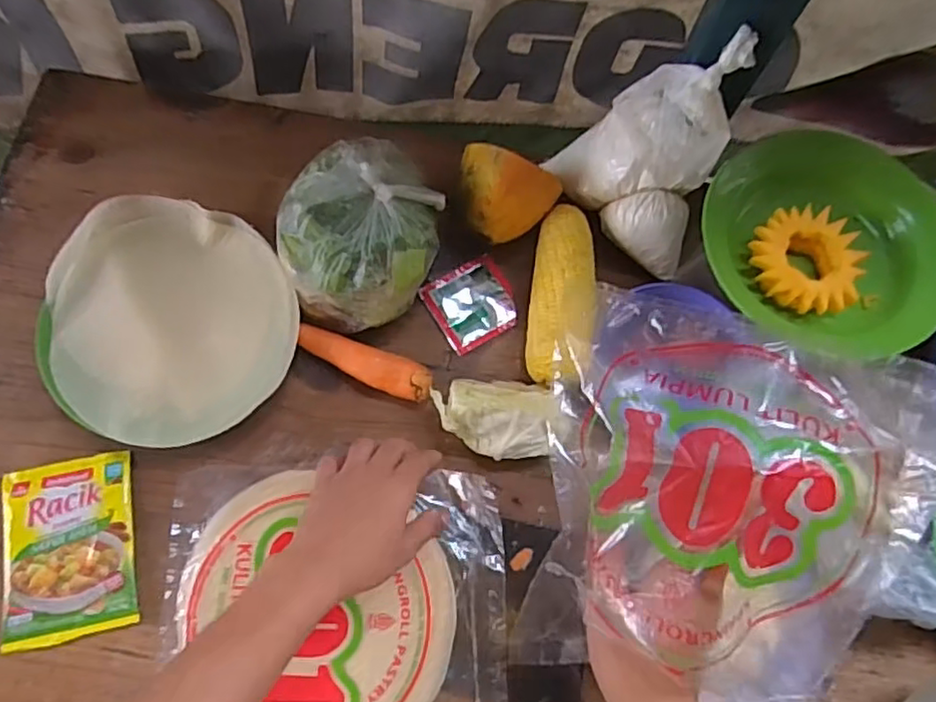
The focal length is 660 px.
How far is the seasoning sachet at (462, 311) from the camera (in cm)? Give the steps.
Endpoints: (436, 325), (508, 282)
True size ~ 8.1 cm
Size in pixels = sqrt((508 - 436)**2 + (325 - 282)**2) = 84 px
Distance from the camera = focal length * true size / size in pixels = 660 * 8.1 / 84 = 63.6 cm
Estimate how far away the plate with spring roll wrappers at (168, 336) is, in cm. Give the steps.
Endpoints: (38, 321), (300, 321)
True size ~ 23.1 cm
Size in pixels = 300 - 38 = 262 px
Distance from the camera = focal length * true size / size in pixels = 660 * 23.1 / 262 = 58.2 cm
